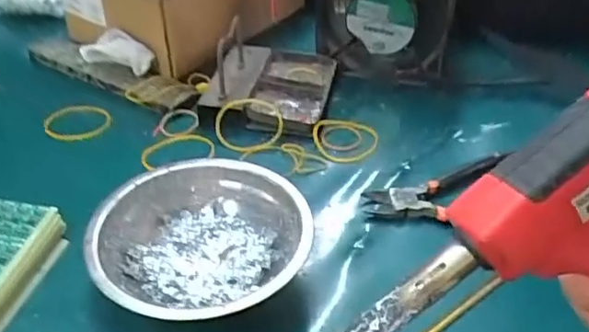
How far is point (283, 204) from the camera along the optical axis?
0.362m

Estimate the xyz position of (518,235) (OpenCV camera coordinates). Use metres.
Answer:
(0.074, 0.023, 0.189)

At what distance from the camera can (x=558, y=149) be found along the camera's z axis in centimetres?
19.0

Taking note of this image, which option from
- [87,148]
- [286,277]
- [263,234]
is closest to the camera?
[286,277]

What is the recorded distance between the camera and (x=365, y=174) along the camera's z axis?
43.7 cm

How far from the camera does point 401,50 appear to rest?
52.1cm

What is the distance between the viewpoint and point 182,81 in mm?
532

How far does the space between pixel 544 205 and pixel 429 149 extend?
26.7cm

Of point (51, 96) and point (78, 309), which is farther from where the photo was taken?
point (51, 96)

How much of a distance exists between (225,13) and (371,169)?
214 mm

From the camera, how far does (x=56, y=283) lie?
1.146ft

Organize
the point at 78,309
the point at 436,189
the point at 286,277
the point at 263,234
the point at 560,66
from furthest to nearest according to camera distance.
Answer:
1. the point at 560,66
2. the point at 436,189
3. the point at 263,234
4. the point at 78,309
5. the point at 286,277

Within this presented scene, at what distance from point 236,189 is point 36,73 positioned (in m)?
0.319

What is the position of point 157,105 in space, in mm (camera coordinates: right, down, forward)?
(-117, -52, 492)

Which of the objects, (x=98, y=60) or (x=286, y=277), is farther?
(x=98, y=60)

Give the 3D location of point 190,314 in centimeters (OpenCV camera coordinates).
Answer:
(-5.2, 7.4, 28.6)

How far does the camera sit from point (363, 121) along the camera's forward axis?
48.6 cm

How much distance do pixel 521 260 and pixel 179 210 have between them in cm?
24.2

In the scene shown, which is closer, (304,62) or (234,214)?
(234,214)

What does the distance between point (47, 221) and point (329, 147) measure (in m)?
0.212

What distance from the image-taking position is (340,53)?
0.537 meters

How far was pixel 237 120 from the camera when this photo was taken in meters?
0.467
